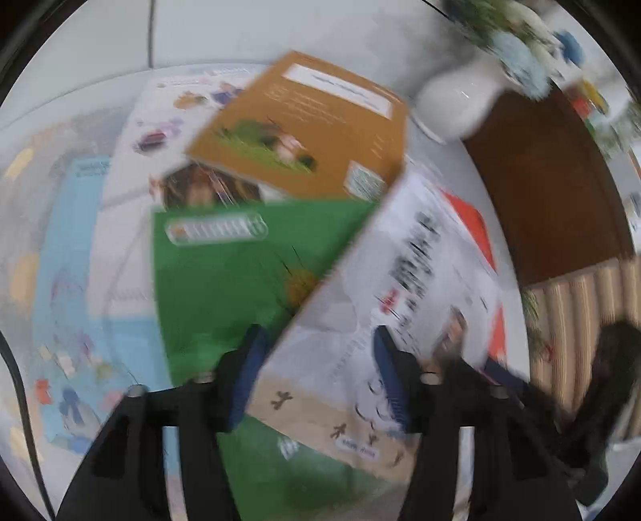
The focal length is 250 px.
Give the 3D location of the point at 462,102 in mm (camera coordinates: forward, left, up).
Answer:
(230, -194, 219)

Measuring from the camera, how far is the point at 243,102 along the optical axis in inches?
7.03

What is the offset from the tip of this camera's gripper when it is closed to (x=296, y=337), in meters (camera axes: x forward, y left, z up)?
(0.001, 0.011, -0.004)

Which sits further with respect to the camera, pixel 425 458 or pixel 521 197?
pixel 521 197

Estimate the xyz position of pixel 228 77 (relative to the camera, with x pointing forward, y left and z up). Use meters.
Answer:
(0.195, 0.096, 0.205)

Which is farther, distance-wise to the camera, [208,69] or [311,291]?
[208,69]

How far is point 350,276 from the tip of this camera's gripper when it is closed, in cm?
4.1

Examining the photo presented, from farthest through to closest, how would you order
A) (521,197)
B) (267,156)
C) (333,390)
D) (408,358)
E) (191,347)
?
(521,197) → (267,156) → (333,390) → (191,347) → (408,358)

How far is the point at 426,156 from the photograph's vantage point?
0.288m

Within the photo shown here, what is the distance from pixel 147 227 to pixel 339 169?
0.489ft

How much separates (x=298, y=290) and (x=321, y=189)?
7.5 cm

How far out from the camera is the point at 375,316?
15.2 cm

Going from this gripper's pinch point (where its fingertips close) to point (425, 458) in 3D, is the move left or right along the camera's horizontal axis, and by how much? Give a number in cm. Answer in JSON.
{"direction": "right", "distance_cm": 2.8}

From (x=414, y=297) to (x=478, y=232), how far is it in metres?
0.182

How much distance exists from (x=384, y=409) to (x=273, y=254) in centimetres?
12.6

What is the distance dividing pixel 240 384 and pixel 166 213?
0.114 metres

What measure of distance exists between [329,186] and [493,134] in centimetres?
37.2

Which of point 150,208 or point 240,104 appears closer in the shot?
point 150,208

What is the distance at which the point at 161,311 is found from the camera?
11.1 cm

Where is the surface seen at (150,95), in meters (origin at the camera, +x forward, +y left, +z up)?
(0.163, 0.172, 0.177)

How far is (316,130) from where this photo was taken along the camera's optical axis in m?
0.190

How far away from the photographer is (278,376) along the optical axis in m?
0.125

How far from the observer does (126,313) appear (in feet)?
0.391

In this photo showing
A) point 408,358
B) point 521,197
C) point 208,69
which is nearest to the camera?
point 408,358

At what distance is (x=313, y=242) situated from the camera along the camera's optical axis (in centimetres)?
15.2

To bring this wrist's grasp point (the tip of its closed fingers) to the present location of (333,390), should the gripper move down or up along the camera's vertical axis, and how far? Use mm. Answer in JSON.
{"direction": "down", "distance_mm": 39}

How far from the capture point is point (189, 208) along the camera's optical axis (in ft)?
0.448
